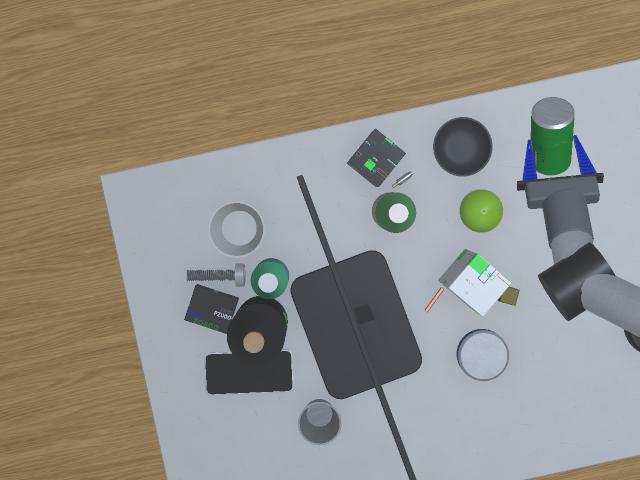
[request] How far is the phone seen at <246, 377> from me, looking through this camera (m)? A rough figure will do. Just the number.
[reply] 2.2
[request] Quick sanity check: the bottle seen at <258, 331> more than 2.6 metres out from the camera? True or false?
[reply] false
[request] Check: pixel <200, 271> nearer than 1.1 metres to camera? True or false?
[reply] false
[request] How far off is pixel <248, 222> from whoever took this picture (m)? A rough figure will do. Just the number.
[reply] 2.2
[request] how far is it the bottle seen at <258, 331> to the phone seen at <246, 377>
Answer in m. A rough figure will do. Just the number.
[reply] 0.3
